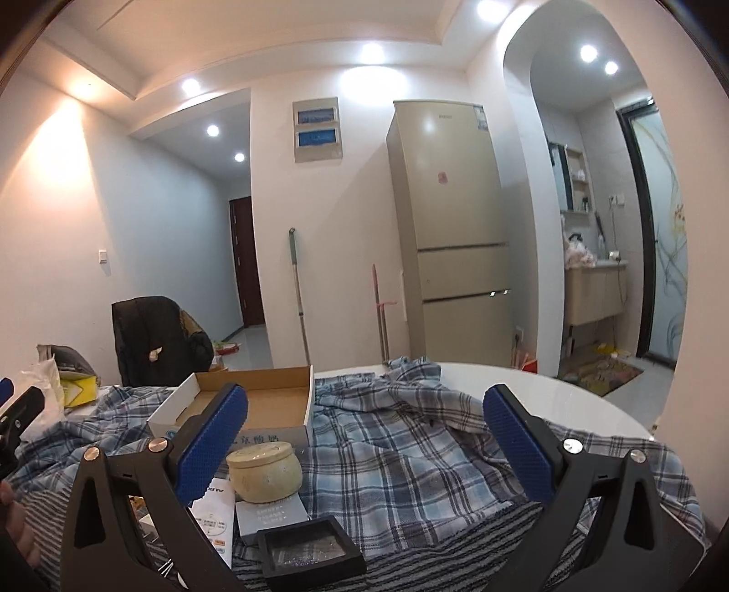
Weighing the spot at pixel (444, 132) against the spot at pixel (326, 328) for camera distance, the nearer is the spot at pixel (444, 132).
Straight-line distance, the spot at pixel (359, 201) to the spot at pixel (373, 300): 66 cm.
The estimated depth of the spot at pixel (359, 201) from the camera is 173 cm.
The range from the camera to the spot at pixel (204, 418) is 8 cm.
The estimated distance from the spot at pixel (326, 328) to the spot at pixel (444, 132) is 138 cm.
